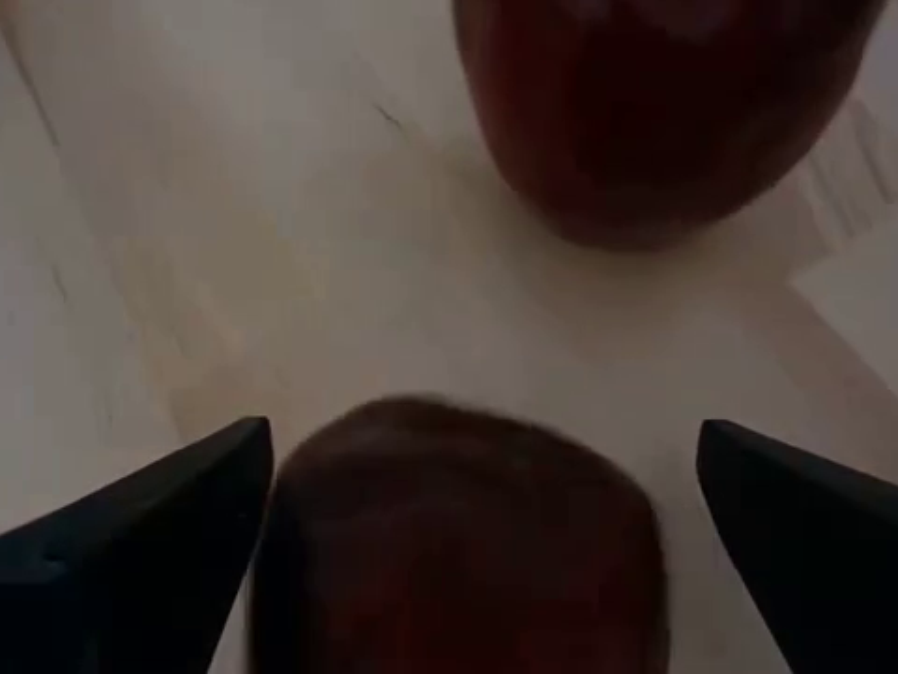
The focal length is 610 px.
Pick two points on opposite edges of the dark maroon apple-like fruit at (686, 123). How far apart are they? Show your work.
True size ≈ 5.5 cm
Opposite edges: (481, 123), (825, 123)
Size in pixels = 825 - 481 = 344 px
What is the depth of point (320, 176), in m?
0.156
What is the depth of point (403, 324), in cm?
14.0
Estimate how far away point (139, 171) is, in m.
0.165
